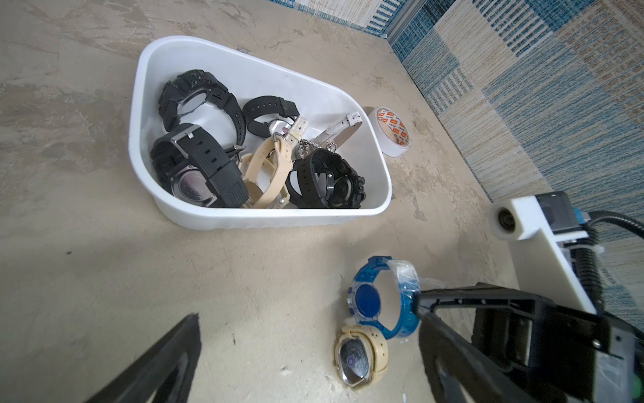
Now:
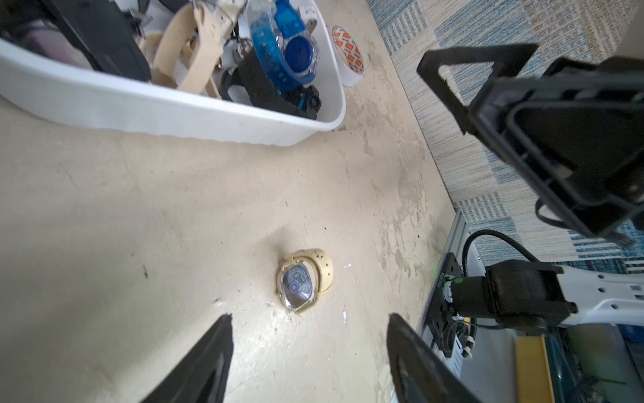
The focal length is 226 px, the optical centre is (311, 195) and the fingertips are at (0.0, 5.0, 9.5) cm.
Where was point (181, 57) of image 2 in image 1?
[263, 166]
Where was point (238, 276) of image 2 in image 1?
[301, 347]
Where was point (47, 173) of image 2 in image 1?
[181, 262]
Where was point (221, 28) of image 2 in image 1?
[291, 147]
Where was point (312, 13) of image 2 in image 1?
[358, 117]
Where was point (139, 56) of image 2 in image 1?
[243, 187]
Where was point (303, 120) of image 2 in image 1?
[353, 210]
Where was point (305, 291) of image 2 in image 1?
[361, 367]
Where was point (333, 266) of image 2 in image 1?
[387, 347]
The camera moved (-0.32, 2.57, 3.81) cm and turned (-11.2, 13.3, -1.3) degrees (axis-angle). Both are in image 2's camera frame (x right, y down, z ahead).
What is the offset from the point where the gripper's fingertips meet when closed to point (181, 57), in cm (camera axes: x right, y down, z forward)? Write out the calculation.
Match in image 1: (263, 166)
Lens distortion: small, but non-square pixels can throw off triangulation
Depth ≈ 17.6 cm
Right of the camera ≈ -10.1 cm
Down from the camera ≈ -10.1 cm
From the fingertips = (right, down, depth) - fingertips = (-10.1, -10.1, 17.6) - (0.0, 5.0, 9.5) = (-10.1, -15.1, 8.1) cm
If I closed now, would that point be between the fingertips? no
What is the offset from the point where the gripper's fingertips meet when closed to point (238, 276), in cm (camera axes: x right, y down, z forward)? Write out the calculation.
Match in image 1: (301, 347)
Lens distortion: small, but non-square pixels can throw off triangulation
Depth ≈ 17.2 cm
Right of the camera ≈ -5.5 cm
Down from the camera ≈ 5.8 cm
From the fingertips = (right, down, depth) - fingertips = (-5.5, 5.8, 17.2) - (0.0, 5.0, 9.5) = (-5.5, 0.8, 7.7) cm
If I closed now, would that point be between the fingertips? no
